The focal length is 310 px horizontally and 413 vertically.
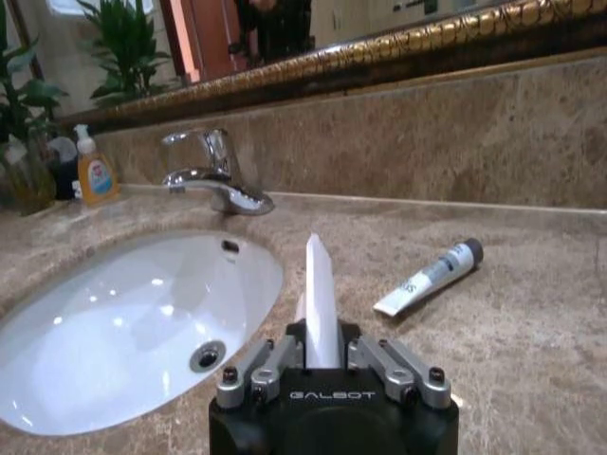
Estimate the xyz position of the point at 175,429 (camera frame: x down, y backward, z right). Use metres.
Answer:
(0.110, -0.231, -0.098)

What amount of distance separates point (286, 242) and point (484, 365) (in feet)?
0.914

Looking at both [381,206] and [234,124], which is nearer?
[381,206]

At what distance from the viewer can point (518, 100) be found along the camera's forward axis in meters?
0.366

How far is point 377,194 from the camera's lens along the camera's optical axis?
1.646ft

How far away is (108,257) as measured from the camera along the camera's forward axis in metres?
0.583

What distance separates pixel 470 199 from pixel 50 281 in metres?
0.667

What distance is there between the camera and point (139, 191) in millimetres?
885

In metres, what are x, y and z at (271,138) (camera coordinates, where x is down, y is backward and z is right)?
(-0.137, -0.592, -0.066)

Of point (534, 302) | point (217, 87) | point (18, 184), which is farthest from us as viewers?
point (18, 184)

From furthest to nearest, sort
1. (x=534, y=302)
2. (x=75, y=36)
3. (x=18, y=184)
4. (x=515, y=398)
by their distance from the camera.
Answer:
(x=75, y=36) → (x=18, y=184) → (x=534, y=302) → (x=515, y=398)

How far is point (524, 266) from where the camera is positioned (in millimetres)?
305

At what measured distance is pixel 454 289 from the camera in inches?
11.77

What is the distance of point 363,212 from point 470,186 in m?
0.150

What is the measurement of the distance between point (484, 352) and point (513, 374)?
0.022 metres

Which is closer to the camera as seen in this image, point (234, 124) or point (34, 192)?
point (234, 124)

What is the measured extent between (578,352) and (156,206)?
766 mm

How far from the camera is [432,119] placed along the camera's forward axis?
42.3cm

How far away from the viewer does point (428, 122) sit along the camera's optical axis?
1.401 feet

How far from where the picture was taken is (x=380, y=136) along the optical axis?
470 millimetres

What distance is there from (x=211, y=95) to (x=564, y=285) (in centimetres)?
61.2

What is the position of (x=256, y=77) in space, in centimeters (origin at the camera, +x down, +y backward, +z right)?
(-21.1, -55.4, -8.9)

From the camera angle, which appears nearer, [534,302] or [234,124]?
[534,302]
